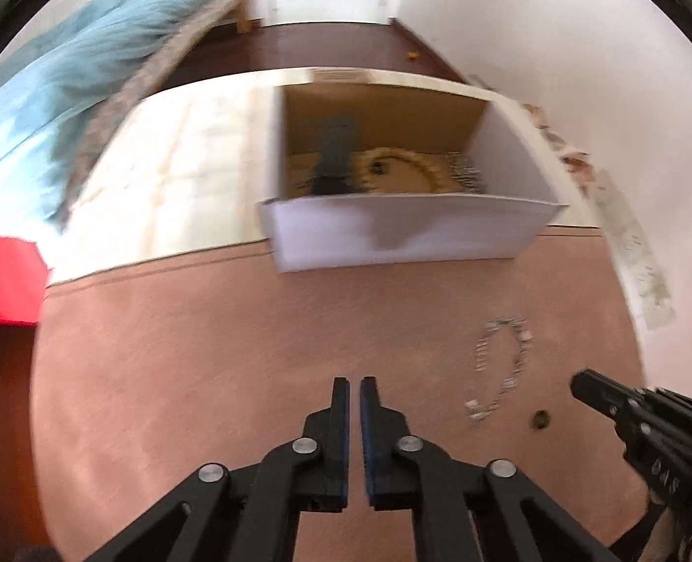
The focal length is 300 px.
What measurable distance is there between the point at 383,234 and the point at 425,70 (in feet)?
5.355

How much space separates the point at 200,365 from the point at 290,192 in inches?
5.54

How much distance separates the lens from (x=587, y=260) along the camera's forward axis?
22.9 centimetres

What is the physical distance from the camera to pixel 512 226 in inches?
6.75

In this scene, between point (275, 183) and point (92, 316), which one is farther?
point (92, 316)

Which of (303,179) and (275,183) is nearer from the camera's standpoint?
(275,183)

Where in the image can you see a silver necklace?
(501, 369)

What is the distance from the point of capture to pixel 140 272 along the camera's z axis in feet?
0.609

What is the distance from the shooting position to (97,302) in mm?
172

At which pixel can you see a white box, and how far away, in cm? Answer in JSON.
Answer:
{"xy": [406, 234], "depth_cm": 16.9}

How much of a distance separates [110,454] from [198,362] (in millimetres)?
98

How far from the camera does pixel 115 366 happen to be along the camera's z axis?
0.506ft

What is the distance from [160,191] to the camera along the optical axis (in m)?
0.220

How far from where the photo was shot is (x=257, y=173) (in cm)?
23.2

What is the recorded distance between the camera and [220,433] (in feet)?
0.479

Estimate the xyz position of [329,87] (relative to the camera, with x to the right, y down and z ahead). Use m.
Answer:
(-0.012, -0.142, 0.187)

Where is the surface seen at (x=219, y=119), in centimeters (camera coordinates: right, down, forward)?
(-13.4, -17.5, 26.8)

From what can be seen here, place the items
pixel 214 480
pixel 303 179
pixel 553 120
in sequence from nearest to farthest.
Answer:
1. pixel 214 480
2. pixel 303 179
3. pixel 553 120

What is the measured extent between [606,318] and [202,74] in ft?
5.874
